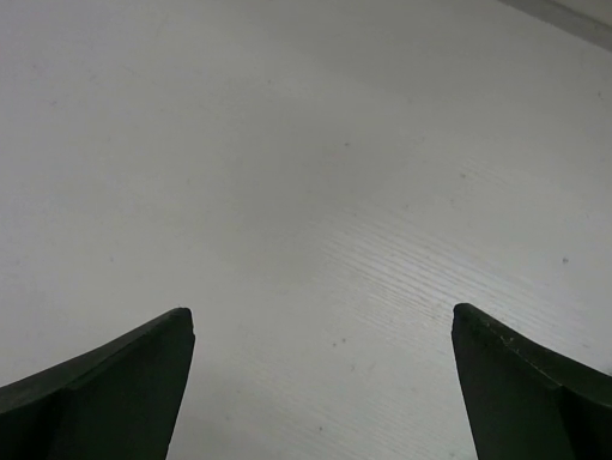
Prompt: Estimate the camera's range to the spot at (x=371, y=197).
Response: 33.3 cm

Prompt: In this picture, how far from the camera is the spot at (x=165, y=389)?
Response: 12.5 cm

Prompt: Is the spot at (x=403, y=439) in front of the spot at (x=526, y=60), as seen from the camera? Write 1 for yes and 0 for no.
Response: 1

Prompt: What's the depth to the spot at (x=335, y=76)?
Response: 35.6 cm

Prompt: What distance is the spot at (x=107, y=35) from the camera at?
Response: 37.1 cm

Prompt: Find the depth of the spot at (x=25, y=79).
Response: 36.5 cm

